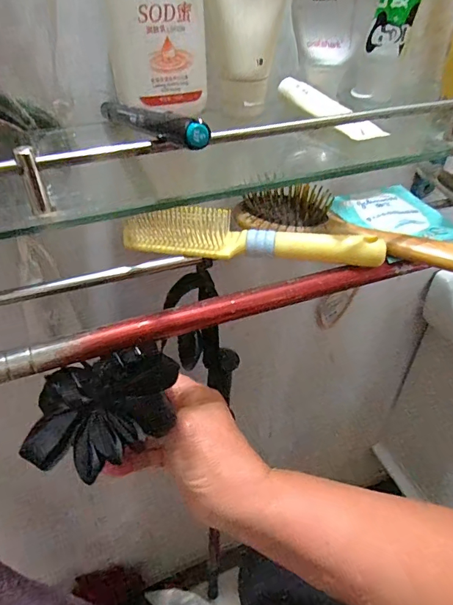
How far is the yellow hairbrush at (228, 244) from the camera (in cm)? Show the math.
Opposite edges: (123, 228), (384, 243)
Actual span parallel to the image plane ≈ 20.0 cm
Apparent span = sqrt((384 - 123)^2 + (243 - 228)^2) = 261 px
Focal length ≈ 420 px
Depth = focal length * actual span / apparent span = 420 * 20.0 / 261 = 32.2 cm
